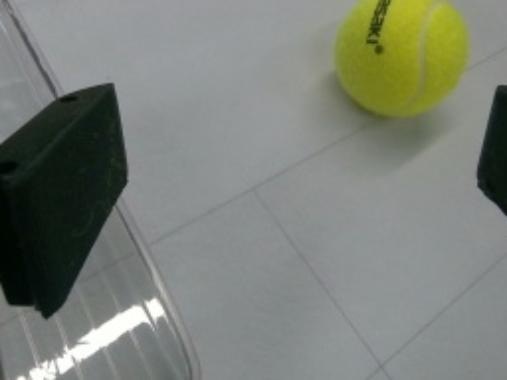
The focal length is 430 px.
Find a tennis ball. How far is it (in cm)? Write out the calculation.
Position in the image: (403, 36)
Edge pixels: (335, 51), (466, 51)
Span in the image = 466 - 335 = 131 px
Physical span ~ 6.2 cm
Distance = focal length * physical span / span in the image = 430 * 6.2 / 131 = 20.4 cm
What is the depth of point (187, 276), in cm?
17.2
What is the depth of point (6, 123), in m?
0.20
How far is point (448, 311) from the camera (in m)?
0.18
